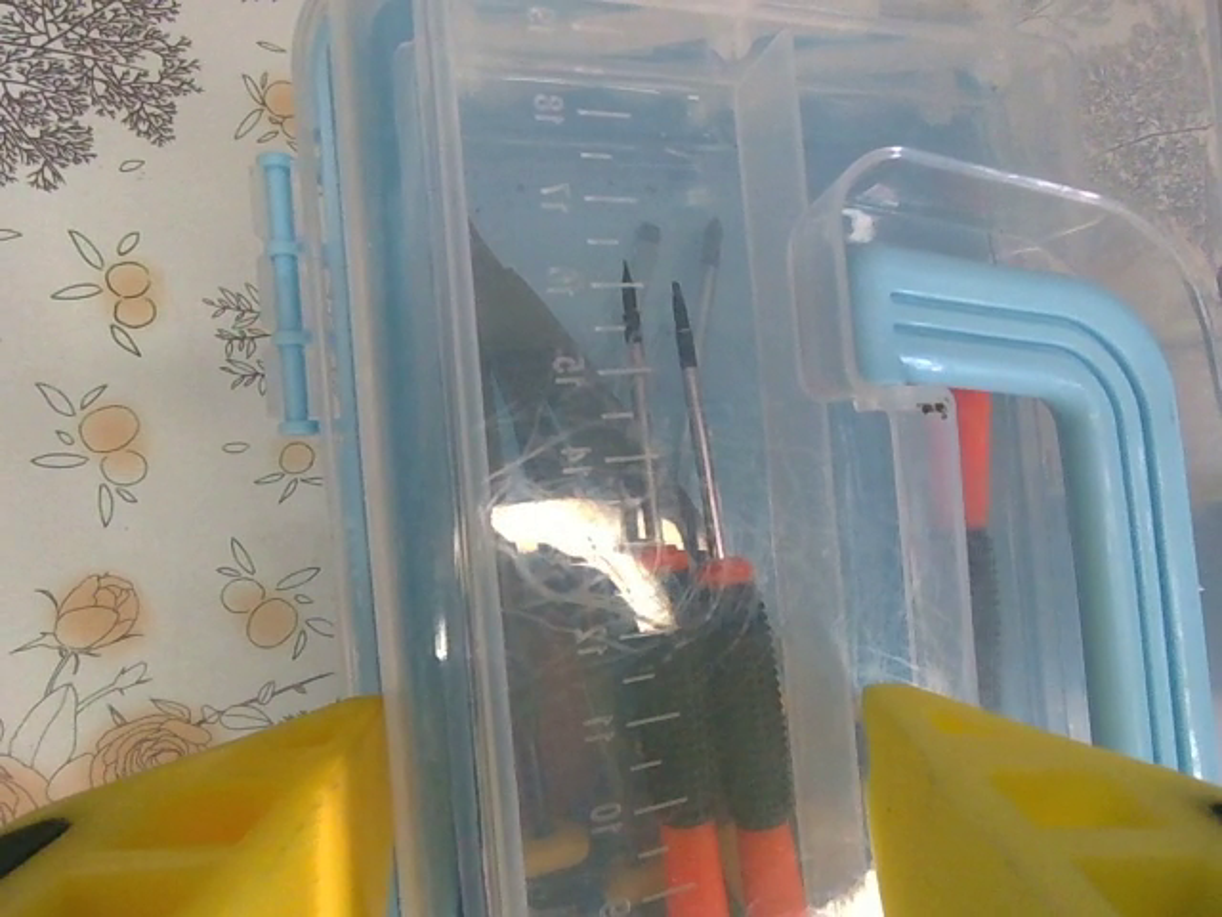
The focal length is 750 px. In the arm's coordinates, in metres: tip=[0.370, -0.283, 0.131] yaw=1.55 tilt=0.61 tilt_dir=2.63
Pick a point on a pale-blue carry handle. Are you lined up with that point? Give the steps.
Pale-blue carry handle: at (940, 319)
Where the gripper would land if lowered straight down: (497, 617)
Error right in the image ≈ 0.042 m
Error up in the image ≈ 0.053 m
Image right, in the arm's axes = (cos(yaw), sin(yaw)) = (cos(1.55), sin(1.55)) = (0.021, 1.000)
Image up, in the arm's axes = (-sin(yaw), cos(yaw)) = (-1.000, 0.021)
Move = error right × image right + error up × image up = 0.042 × (0.021, 1.000) + 0.053 × (-1.000, 0.021) = (-0.052, 0.043) m
New position = tip + move = (0.370, -0.283) + (-0.052, 0.043) = (0.318, -0.240) m
Distance to move = √((-0.052)² + 0.043²) = 0.067 m
Lined up (within 0.02 m)? 0.067 ≥ 0.02, so no
